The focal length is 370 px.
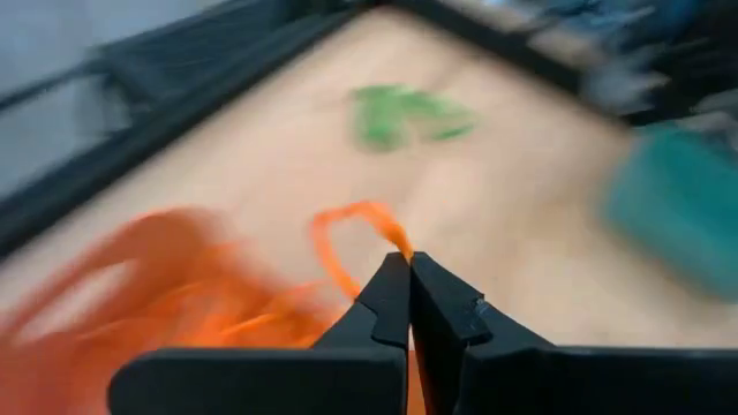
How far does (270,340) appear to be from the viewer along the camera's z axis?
172 mm

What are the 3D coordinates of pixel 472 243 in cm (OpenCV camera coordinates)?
(7.2, 2.4, 27.0)

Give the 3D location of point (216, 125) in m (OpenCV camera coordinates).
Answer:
(-0.114, -0.063, 0.273)

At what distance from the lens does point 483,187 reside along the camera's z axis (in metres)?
0.310

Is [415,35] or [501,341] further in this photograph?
[415,35]

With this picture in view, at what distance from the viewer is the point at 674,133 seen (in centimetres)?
34.0

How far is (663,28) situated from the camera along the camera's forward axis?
1.319ft

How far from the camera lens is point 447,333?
0.219ft

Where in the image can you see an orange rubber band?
(351, 235)

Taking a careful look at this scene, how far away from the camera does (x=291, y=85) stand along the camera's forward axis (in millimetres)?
322

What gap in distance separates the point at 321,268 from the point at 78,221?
5.36 inches

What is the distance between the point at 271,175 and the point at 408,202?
10.0cm

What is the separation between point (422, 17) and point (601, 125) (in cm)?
24.4

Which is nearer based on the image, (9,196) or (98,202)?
(9,196)

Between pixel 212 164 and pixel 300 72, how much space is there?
0.439ft

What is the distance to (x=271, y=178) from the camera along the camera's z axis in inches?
10.16

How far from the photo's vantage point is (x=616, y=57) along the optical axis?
48.5 centimetres

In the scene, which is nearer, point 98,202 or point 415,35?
point 98,202
